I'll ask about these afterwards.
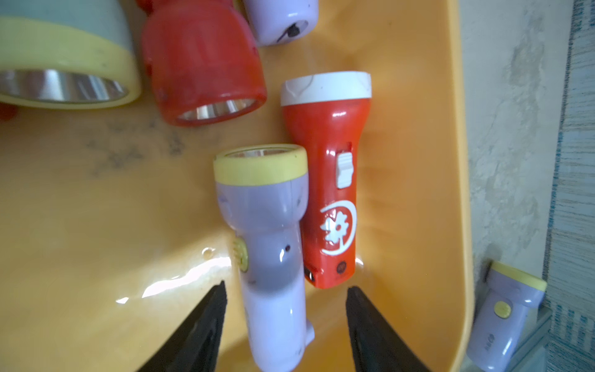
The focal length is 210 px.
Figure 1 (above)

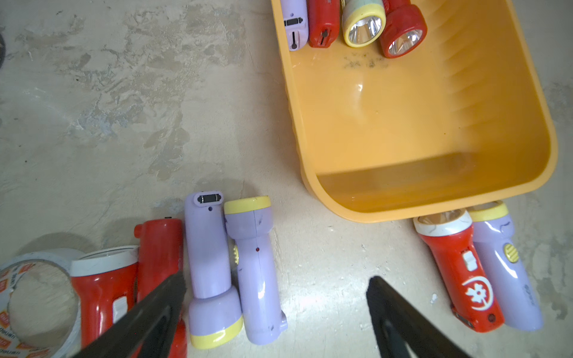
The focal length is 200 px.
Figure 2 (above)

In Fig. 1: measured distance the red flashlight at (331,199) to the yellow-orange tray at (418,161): 4.8 centimetres
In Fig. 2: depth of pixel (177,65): 23.7 centimetres
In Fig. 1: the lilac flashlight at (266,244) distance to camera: 9.7 centimetres
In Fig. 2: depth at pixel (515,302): 19.9 centimetres
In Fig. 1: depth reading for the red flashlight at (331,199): 11.4 centimetres
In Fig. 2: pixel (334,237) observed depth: 22.2 centimetres
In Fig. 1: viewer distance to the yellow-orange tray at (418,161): 10.8 centimetres
